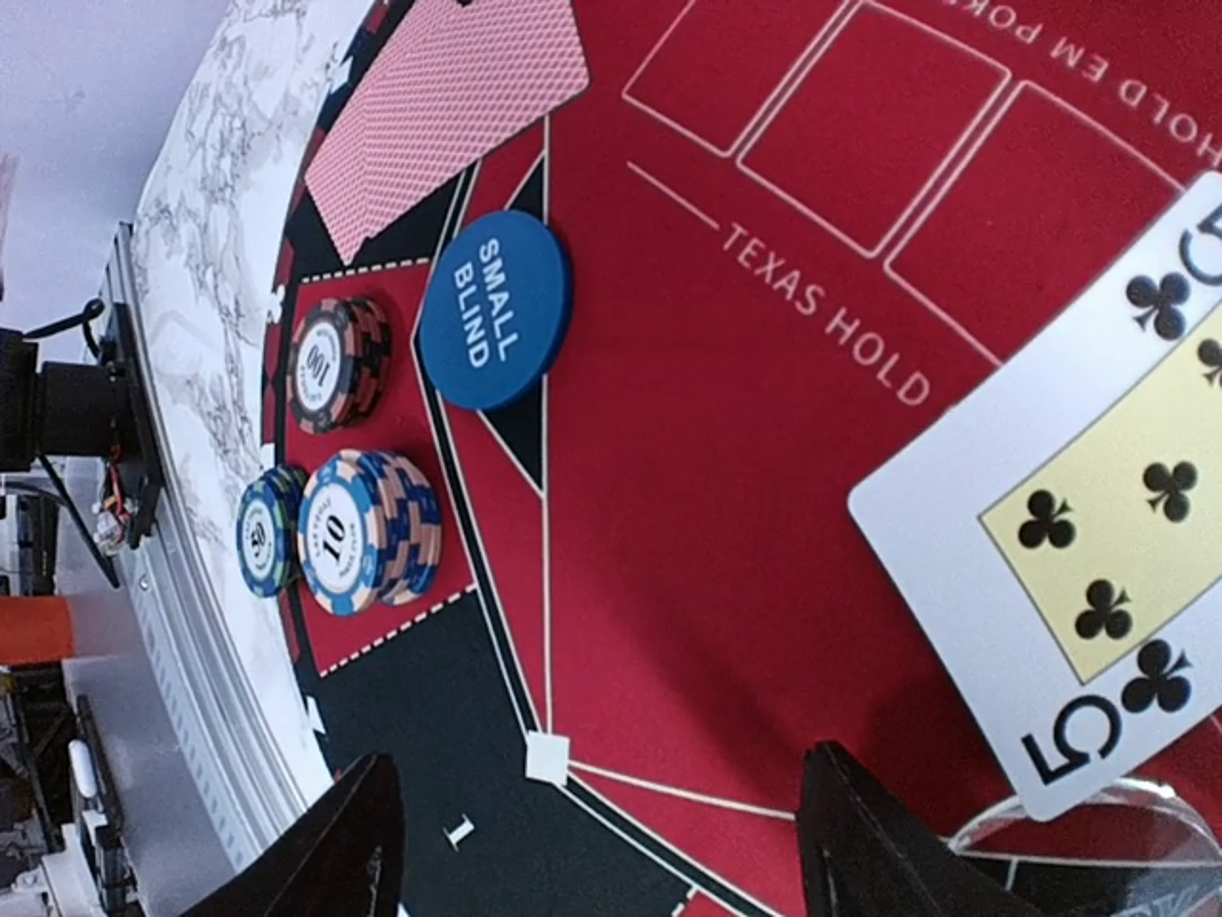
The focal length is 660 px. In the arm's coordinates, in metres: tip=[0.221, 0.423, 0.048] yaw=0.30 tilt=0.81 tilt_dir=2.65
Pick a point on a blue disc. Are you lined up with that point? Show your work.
Blue disc: pixel (499, 300)
Going straight down, the gripper lands at: (698, 732)
Error right in the image ≈ -0.046 m
Error up in the image ≈ 0.092 m
Image right, in the arm's axes = (cos(yaw), sin(yaw)) = (cos(0.30), sin(0.30)) = (0.955, 0.296)
Image up, in the arm's axes = (-sin(yaw), cos(yaw)) = (-0.296, 0.955)
Move = error right × image right + error up × image up = -0.046 × (0.955, 0.296) + 0.092 × (-0.296, 0.955) = (-0.071, 0.074) m
New position = tip + move = (0.221, 0.423) + (-0.071, 0.074) = (0.150, 0.497) m
Length of the move = √((-0.071)² + 0.074²) = 0.103 m
Lined up (within 0.02 m)? 0.103 ≥ 0.02, so no
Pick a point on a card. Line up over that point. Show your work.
Card: pixel (1045, 526)
Going straight down, the gripper lands at: (698, 732)
Error right in the image ≈ 0.063 m
Error up in the image ≈ 0.039 m
Image right, in the arm's axes = (cos(yaw), sin(yaw)) = (cos(0.30), sin(0.30)) = (0.955, 0.296)
Image up, in the arm's axes = (-sin(yaw), cos(yaw)) = (-0.296, 0.955)
Move = error right × image right + error up × image up = 0.063 × (0.955, 0.296) + 0.039 × (-0.296, 0.955) = (0.049, 0.056) m
New position = tip + move = (0.221, 0.423) + (0.049, 0.056) = (0.270, 0.479) m
Length of the move = √(0.049² + 0.056²) = 0.074 m
Lined up before moving (within 0.02 m)? 0.074 ≥ 0.02, so no
